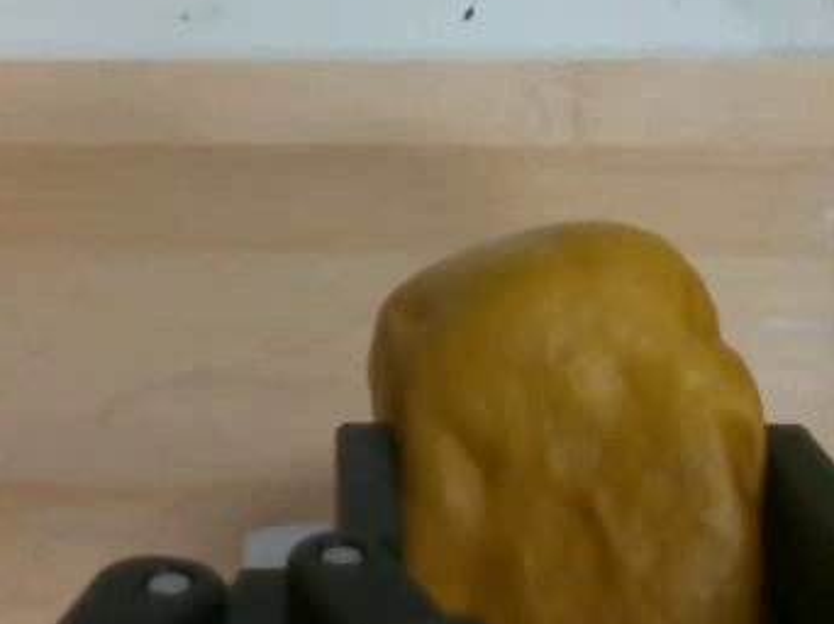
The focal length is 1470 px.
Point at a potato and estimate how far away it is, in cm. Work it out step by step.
Location: (571, 454)
Edge pixels: (405, 509), (765, 461)
Apparent span = √((765 − 405)² + (509 − 461)²) = 363 px
True span ≈ 4.1 cm
Distance = focal length × true span ÷ apparent span = 1470 × 4.1 ÷ 363 = 16.6 cm
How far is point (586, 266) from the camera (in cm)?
17.8
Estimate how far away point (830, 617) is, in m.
0.149
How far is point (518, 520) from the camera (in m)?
0.162
